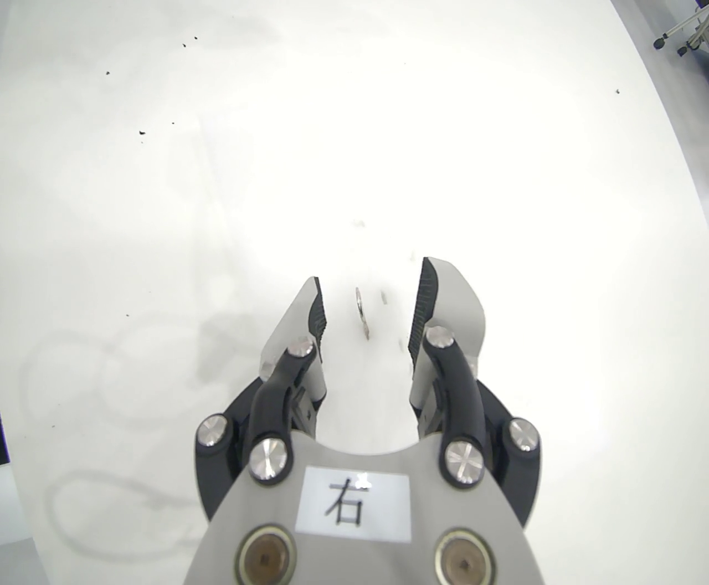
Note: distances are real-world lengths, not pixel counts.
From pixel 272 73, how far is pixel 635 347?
1.110ft

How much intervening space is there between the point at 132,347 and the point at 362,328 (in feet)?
0.454

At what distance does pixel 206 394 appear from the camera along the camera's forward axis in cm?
14.7

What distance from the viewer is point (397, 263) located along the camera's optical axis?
6.70 inches

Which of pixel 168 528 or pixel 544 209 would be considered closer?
pixel 168 528

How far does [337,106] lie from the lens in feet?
0.590

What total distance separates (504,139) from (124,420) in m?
0.317

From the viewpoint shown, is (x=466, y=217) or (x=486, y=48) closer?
(x=466, y=217)

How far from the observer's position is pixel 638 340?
187 millimetres

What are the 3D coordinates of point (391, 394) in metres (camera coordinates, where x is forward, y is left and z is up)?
(0.159, -0.021, -0.070)

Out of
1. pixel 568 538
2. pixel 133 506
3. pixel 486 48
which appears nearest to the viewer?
pixel 133 506

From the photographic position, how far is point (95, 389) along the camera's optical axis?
0.461ft

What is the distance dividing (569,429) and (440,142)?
0.725 feet

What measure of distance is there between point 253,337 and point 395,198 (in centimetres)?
12.6

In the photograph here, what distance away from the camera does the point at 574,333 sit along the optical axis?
0.591ft

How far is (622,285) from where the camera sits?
0.628 feet

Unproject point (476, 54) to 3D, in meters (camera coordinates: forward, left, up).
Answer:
(0.202, -0.098, 0.185)

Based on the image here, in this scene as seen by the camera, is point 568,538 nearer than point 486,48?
Yes

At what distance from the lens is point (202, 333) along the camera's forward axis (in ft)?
0.497

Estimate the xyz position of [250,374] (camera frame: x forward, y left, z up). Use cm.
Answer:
(15.2, 6.2, -5.6)

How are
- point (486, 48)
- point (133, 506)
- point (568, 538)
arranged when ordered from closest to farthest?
point (133, 506), point (568, 538), point (486, 48)

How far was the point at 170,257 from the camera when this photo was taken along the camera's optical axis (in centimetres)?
15.5
